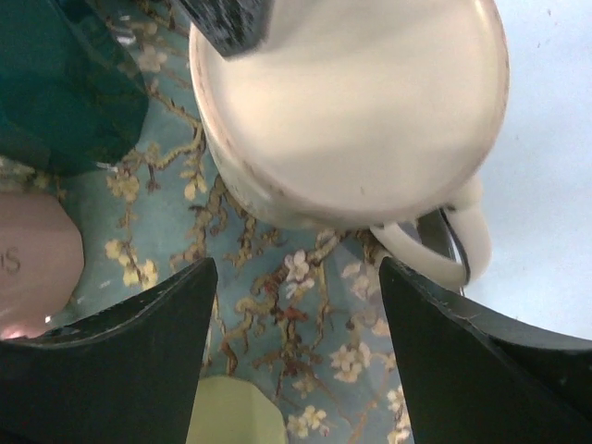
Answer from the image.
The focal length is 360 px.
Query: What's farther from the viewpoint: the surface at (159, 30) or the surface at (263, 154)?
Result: the surface at (159, 30)
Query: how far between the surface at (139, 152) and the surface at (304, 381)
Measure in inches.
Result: 6.5 in
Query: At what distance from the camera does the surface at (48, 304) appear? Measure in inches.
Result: 7.0 in
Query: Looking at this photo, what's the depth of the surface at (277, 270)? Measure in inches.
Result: 8.4 in
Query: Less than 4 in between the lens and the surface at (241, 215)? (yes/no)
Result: no
